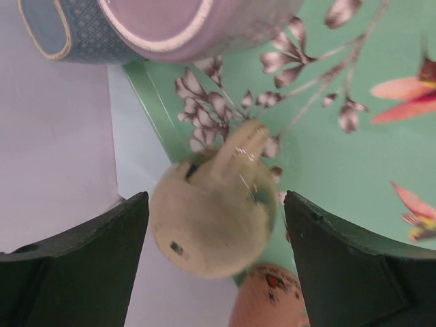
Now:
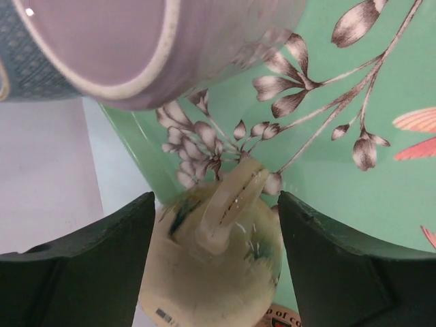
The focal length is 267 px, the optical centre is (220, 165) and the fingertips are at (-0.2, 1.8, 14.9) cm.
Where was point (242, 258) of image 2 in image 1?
[244, 198]
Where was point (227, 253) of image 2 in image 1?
[232, 192]
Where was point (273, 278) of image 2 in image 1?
[269, 225]
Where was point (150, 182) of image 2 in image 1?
[165, 147]
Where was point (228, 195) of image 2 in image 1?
[235, 144]
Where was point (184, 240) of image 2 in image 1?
[197, 183]
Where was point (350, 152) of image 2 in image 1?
[336, 117]
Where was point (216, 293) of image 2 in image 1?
[222, 225]
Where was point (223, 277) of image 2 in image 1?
[228, 212]
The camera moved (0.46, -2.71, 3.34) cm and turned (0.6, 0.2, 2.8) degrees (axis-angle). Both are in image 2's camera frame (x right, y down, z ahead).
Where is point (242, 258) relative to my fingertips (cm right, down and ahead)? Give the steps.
In image 1: (244, 198)
Lens distortion: small
Corrected for the turn = (244, 198) rotated by (-0.6, -0.2, -2.8) degrees = (245, 200)
Parallax in y = 200 - 258 = -58 px
Pixels from centre = 200 - 165 = 35 px
Depth = (focal length × move down - pixels from centre × move ahead) / parallax = (267 × (-2.71) - 35 × 3.34) / (-58) = (-723.57 - 116.9) / (-58) = -840.47 / (-58) = 14.5 cm
Right of the camera = (x - centre x) × depth / focal length = (242 - 220) × 14.5 / 267 = 1.2 cm
Down from the camera = (y - centre y) × depth / focal length = (258 - 165) × 14.5 / 267 = 5.1 cm
From the fingertips = (right, down, depth) - fingertips = (1.2, 5.1, 14.5) - (-0.2, 1.8, 14.9) = (1.4, 3.3, -0.4) cm
Would closing now pinch that exact spot? maybe
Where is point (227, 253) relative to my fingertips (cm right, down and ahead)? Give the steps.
In image 1: (232, 192)
Lens distortion: small
Corrected for the turn = (232, 192) rotated by (-0.6, -0.2, -2.8) degrees = (232, 194)
Parallax in y = 194 - 253 = -59 px
Pixels from centre = 194 - 165 = 29 px
Depth = (focal length × move down - pixels from centre × move ahead) / parallax = (267 × (-2.71) - 29 × 3.34) / (-59) = (-723.57 - 96.86) / (-59) = -820.43 / (-59) = 13.9 cm
Right of the camera = (x - centre x) × depth / focal length = (227 - 220) × 13.9 / 267 = 0.4 cm
Down from the camera = (y - centre y) × depth / focal length = (253 - 165) × 13.9 / 267 = 4.6 cm
From the fingertips = (right, down, depth) - fingertips = (0.4, 4.6, 13.9) - (-0.2, 1.8, 14.9) = (0.6, 2.8, -1.0) cm
Would closing now pinch that exact spot? maybe
